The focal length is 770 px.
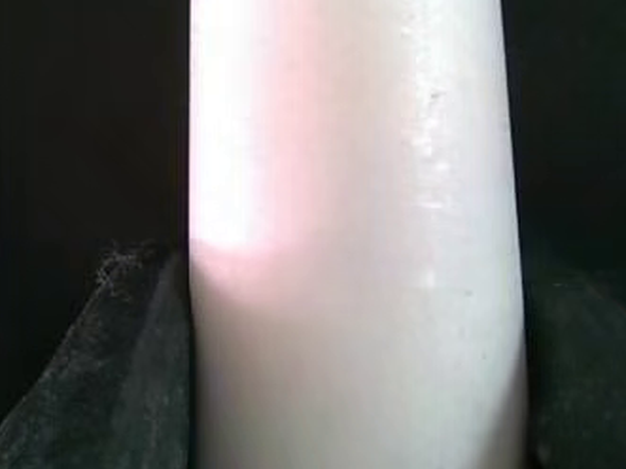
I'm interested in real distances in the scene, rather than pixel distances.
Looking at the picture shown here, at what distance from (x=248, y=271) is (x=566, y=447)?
1.27 inches

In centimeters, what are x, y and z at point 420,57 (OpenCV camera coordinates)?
(1.0, -1.7, 7.3)

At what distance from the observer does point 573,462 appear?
2.58 inches

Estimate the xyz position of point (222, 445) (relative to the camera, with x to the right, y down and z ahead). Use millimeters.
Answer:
(-9, 20, 75)

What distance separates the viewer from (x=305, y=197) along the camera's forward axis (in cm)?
7.2

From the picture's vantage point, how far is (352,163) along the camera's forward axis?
71mm

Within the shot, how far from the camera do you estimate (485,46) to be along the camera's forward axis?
7.9cm

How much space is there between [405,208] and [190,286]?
0.085 feet

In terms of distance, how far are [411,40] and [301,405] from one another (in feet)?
0.12

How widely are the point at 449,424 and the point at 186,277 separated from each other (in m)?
0.03

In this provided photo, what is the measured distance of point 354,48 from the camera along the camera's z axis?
0.237ft

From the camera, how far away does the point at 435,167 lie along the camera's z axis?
0.07 meters

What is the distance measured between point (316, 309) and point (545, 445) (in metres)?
0.02

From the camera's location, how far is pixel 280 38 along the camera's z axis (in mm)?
74

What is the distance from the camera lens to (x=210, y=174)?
0.262 feet

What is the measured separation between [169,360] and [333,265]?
0.02 metres

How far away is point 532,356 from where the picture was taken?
0.07 metres

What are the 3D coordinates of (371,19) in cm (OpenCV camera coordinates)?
(0.6, -2.1, 7.2)
